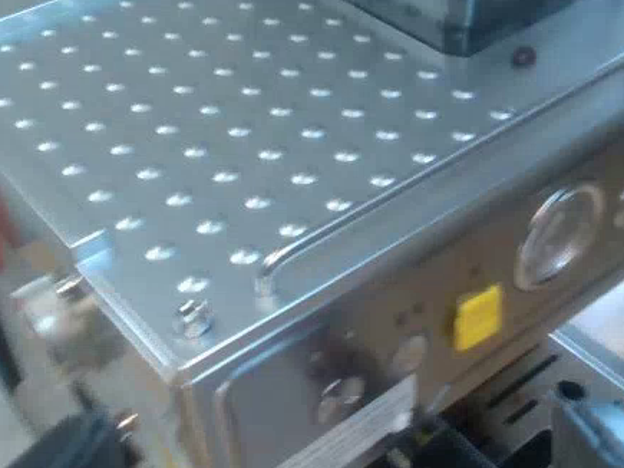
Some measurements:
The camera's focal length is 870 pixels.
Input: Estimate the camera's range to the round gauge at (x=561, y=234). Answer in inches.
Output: It's roughly 12.5 in from the lens.
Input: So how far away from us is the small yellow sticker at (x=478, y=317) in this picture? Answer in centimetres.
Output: Maybe 30.4 cm.
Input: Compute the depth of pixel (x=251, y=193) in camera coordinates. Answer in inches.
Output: 10.7 in.
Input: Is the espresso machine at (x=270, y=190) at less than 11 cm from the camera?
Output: no
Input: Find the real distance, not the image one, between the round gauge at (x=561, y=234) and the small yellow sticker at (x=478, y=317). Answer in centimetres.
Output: roughly 4.5 cm
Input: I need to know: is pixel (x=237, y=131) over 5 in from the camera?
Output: yes
